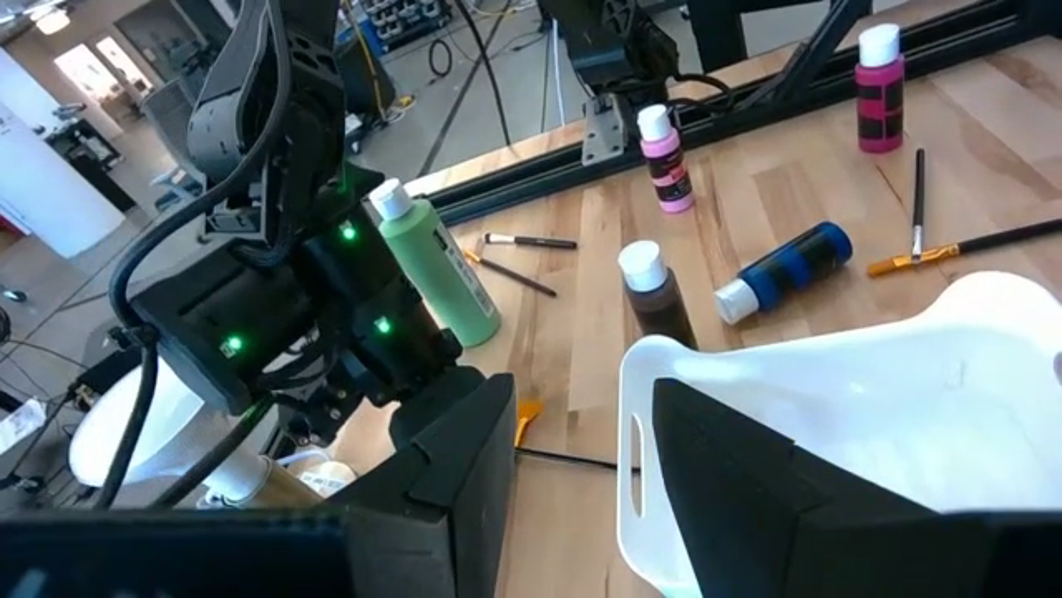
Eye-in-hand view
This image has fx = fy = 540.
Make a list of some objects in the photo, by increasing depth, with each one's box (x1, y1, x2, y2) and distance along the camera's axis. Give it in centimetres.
1. white plastic tray: [617, 272, 1062, 596]; 28.3 cm
2. brown paint bottle: [619, 241, 697, 350]; 34.1 cm
3. paintbrush: [868, 219, 1062, 277]; 35.8 cm
4. blue paint bottle: [715, 223, 853, 324]; 37.3 cm
5. pink paint bottle: [855, 25, 904, 153]; 41.8 cm

